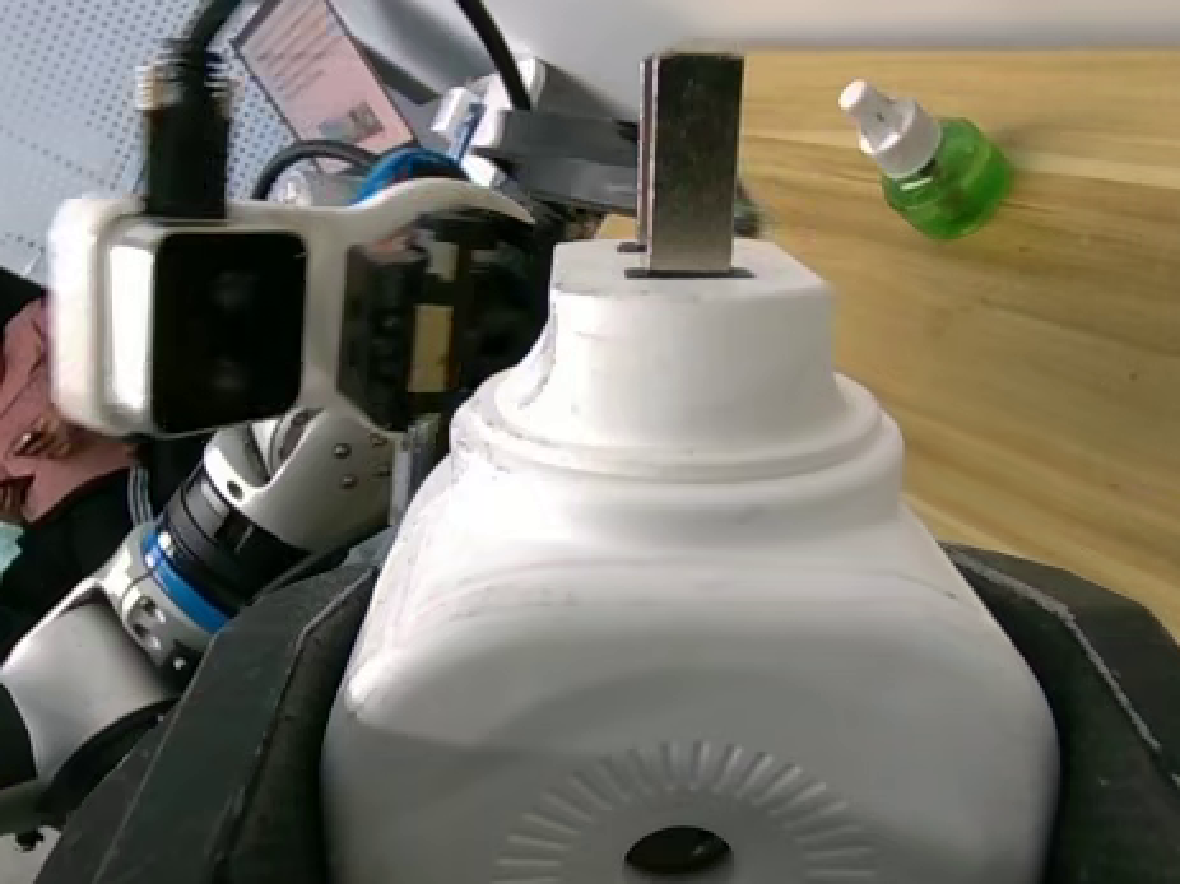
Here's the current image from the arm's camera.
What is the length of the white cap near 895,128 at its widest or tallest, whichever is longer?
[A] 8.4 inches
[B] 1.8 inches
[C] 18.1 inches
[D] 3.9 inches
B
